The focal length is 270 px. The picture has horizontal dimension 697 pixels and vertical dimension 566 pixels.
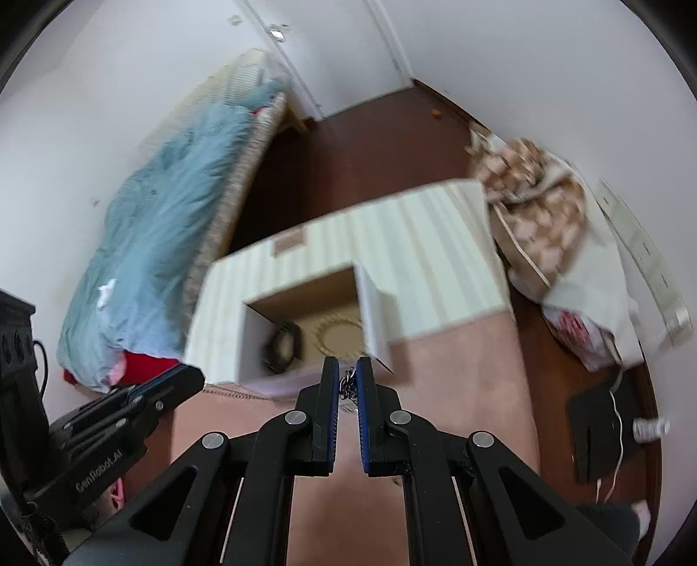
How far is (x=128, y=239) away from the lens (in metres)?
0.866

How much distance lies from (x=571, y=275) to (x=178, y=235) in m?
0.978

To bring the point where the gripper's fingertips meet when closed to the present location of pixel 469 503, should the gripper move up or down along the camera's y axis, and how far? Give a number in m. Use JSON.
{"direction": "down", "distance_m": 0.017}

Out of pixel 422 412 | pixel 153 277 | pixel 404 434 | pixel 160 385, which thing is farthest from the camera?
pixel 153 277

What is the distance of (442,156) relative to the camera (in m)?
1.120

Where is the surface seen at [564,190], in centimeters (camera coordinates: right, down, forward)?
(54.3, -26.2, 46.7)

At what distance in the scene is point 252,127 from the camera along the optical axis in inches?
42.72

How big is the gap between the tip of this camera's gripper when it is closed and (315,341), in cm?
22.7

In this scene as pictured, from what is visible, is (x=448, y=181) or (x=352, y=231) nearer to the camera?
(x=352, y=231)

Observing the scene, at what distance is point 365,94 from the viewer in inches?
71.02

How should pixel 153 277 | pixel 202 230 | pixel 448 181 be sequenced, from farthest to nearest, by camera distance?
pixel 448 181 > pixel 202 230 > pixel 153 277

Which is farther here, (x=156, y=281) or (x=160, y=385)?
(x=156, y=281)

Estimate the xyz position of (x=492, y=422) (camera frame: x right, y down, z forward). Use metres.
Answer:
(0.146, 0.127, 0.220)

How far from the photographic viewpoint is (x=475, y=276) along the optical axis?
306 millimetres

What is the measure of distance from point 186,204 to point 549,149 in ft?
3.697

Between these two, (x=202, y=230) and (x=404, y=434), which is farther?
(x=202, y=230)

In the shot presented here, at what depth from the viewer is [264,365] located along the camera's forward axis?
1.144ft

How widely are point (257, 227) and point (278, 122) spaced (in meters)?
0.698

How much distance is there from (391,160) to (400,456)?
1423 millimetres

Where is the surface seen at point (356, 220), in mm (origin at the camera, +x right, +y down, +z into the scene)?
(18, -128, 444)

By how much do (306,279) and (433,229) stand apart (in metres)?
0.196

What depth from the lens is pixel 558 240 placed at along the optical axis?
1.586 feet

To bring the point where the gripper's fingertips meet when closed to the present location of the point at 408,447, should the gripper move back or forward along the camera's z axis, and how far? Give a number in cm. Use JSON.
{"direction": "back", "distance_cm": 6.5}

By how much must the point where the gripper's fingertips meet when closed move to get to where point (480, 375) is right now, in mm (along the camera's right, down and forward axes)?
(140, 47, 121)

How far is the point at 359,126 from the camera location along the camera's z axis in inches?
64.15

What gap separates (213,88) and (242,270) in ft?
6.665

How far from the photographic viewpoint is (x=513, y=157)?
55.4 centimetres
